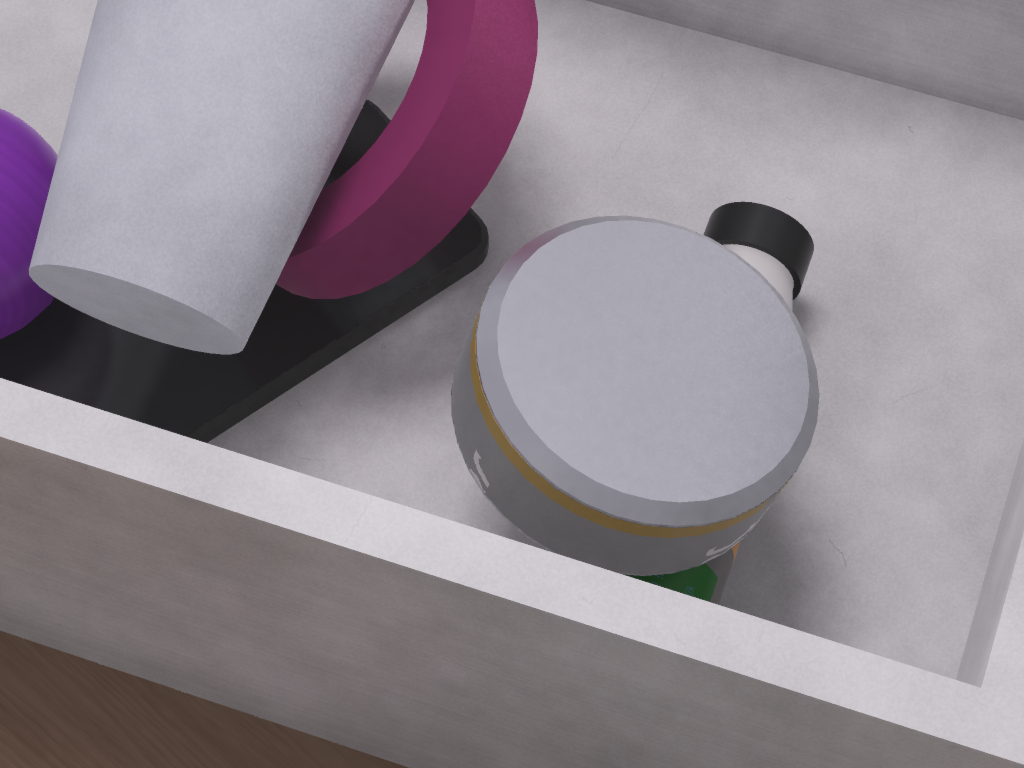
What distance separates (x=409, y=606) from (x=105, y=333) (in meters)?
0.176

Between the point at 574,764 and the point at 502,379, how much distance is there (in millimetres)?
93

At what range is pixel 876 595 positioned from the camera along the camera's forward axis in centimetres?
62.8

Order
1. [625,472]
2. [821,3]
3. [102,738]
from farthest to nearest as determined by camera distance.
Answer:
[821,3] → [102,738] → [625,472]

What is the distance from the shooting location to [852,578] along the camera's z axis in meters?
0.631

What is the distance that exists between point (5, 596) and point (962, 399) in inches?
10.28

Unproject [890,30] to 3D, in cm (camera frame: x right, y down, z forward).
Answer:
(10.9, -10.2, 69.1)

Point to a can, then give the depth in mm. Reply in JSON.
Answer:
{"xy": [633, 395], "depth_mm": 561}

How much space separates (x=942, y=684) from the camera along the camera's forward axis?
490 mm

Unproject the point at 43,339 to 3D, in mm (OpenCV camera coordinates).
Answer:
(-128, -12, 658)

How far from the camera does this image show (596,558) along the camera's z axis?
1.857 feet

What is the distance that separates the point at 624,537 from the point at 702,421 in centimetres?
3.3

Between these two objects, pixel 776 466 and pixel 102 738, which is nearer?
pixel 776 466

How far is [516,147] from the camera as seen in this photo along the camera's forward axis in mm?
700

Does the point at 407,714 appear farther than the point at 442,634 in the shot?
Yes

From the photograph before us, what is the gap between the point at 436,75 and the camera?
0.602m

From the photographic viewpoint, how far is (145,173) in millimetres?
568

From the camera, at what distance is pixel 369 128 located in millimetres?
694
